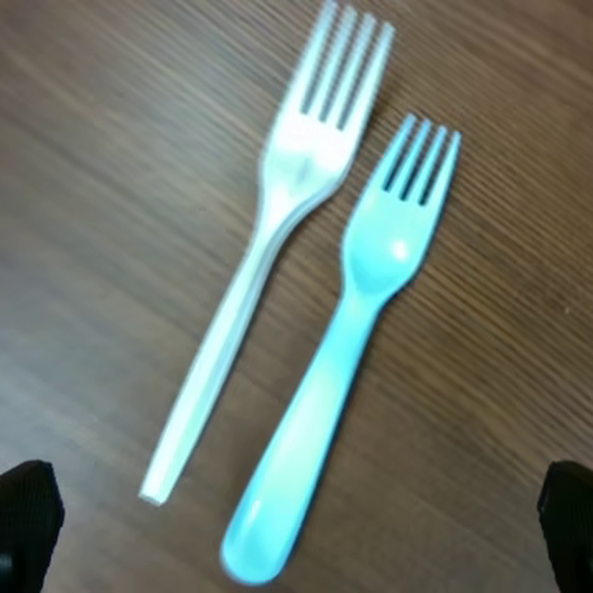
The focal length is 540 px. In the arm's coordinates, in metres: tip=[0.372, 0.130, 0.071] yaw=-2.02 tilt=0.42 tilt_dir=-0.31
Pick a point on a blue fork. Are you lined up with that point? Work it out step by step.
Blue fork: pixel (394, 221)
Going straight down, the gripper lands at: (317, 394)
Offset right in the picture: about 0.024 m
Offset up in the picture: about 0.055 m
Picture right, in the arm's axes = (cos(yaw), sin(yaw)) = (cos(-2.02), sin(-2.02)) = (-0.434, -0.901)
Picture up, in the arm's axes = (-sin(yaw), cos(yaw)) = (0.901, -0.434)
Move = offset right * picture right + offset up * picture up = 0.024 * (-0.434, -0.901) + 0.055 * (0.901, -0.434) = (0.039, -0.045) m
Target = tip + move = (0.372, 0.130) + (0.039, -0.045) = (0.411, 0.085) m
Length of the move = sqrt(0.039^2 + (-0.045)^2) = 0.060 m
Lined up (within 0.02 m)? 0.060 >= 0.02, so no
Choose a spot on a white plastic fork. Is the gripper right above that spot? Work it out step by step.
White plastic fork: pixel (322, 117)
Going straight down, the gripper lands at: (317, 394)
Offset right in the picture: about 0.000 m
Offset up in the picture: about 0.089 m
Picture right, in the arm's axes = (cos(yaw), sin(yaw)) = (cos(-2.02), sin(-2.02)) = (-0.434, -0.901)
Picture up, in the arm's axes = (-sin(yaw), cos(yaw)) = (0.901, -0.434)
Move = offset right * picture right + offset up * picture up = 0.000 * (-0.434, -0.901) + 0.089 * (0.901, -0.434) = (0.080, -0.039) m
Target = tip + move = (0.372, 0.130) + (0.080, -0.039) = (0.452, 0.091) m
Length of the move = sqrt(0.080^2 + (-0.039)^2) = 0.089 m
Lined up (within 0.02 m)? 0.089 >= 0.02, so no
